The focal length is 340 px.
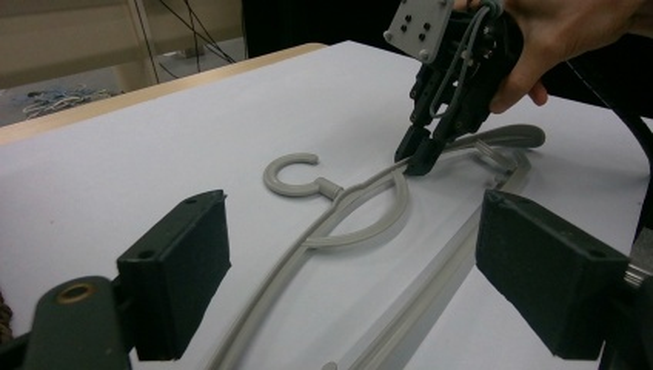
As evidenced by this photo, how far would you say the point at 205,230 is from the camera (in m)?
0.084

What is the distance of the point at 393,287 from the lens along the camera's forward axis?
0.222 m

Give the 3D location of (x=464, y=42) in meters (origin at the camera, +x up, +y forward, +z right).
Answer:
(0.103, 0.241, 0.100)

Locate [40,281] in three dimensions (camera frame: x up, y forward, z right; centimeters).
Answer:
(-6.2, 21.2, -18.3)

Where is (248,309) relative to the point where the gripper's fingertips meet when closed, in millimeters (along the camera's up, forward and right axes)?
(-67, 86, -56)

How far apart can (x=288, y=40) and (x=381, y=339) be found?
141.4cm

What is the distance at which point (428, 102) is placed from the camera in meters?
0.298

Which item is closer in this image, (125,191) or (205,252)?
(205,252)

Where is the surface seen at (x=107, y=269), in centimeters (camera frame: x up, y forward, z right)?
(-5.6, 22.2, -14.7)

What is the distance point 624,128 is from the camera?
420mm

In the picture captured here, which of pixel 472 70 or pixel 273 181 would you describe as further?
pixel 273 181

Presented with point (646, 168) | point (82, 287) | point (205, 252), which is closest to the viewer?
point (82, 287)

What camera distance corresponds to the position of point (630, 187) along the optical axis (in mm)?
323

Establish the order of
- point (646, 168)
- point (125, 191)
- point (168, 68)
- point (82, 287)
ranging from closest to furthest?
point (82, 287), point (125, 191), point (646, 168), point (168, 68)

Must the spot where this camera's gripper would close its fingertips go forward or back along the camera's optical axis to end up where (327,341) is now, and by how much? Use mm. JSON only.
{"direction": "forward", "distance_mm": 77}

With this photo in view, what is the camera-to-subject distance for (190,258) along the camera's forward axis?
0.076m

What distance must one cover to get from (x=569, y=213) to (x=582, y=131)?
0.609ft

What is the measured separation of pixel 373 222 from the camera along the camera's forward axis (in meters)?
0.270

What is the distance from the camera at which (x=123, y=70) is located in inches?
67.67

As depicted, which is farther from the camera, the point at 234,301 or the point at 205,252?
the point at 234,301

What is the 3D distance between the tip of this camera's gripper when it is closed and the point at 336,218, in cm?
15.5

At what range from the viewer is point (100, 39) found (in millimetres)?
1358

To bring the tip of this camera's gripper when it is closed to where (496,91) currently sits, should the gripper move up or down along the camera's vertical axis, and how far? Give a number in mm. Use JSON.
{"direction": "up", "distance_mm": 79}

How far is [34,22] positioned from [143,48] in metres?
0.371

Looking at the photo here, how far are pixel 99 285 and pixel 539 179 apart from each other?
36.6 centimetres

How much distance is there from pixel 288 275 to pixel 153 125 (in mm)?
262

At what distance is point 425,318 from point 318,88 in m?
0.367
